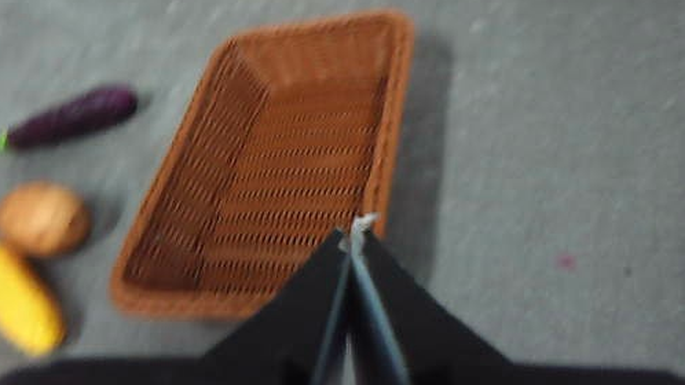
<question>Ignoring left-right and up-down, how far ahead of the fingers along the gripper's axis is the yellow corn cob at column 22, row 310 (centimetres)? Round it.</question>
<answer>28 cm.</answer>
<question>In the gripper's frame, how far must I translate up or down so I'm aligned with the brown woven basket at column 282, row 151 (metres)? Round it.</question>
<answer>Down 0.15 m.</answer>
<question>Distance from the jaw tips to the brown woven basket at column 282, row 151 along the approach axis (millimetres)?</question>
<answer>378 mm.</answer>
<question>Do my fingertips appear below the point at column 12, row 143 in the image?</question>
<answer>Yes.</answer>
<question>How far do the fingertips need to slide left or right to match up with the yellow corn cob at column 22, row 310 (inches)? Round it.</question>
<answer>Left 10 in.</answer>
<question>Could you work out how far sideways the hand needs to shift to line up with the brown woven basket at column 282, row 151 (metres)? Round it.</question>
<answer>Left 0.07 m.</answer>
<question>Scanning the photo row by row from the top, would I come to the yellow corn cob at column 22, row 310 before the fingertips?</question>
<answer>No.</answer>
